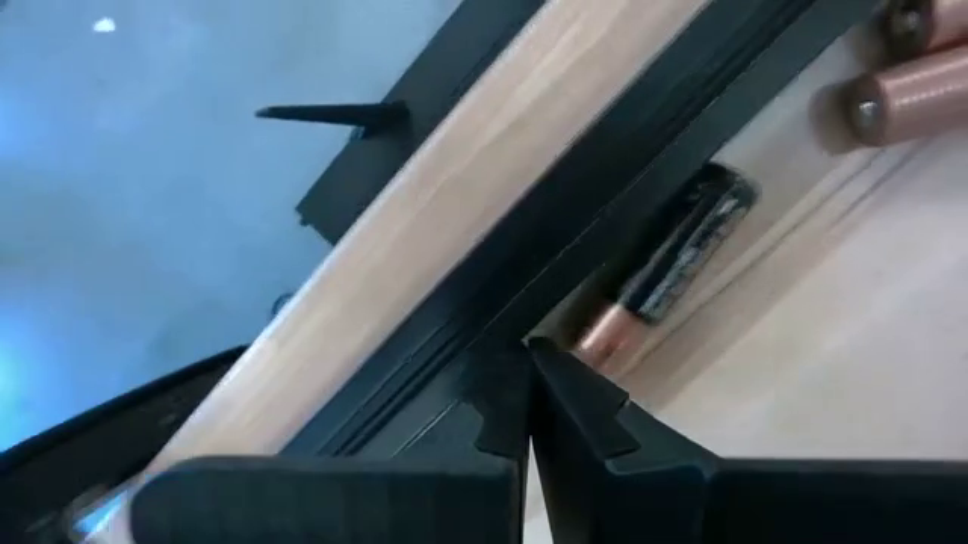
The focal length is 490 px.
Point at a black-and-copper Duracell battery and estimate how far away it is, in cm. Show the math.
Position in the image: (905, 100)
Edges: (902, 65), (924, 136)
Span in pixels = √((924 − 902)² + (136 − 65)²) = 74 px
Actual span ≈ 1.4 cm
Distance = focal length × actual span / span in pixels = 490 × 1.4 / 74 = 9.3 cm
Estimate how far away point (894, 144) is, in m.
0.093
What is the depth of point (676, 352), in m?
0.109
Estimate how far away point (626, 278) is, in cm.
10.5
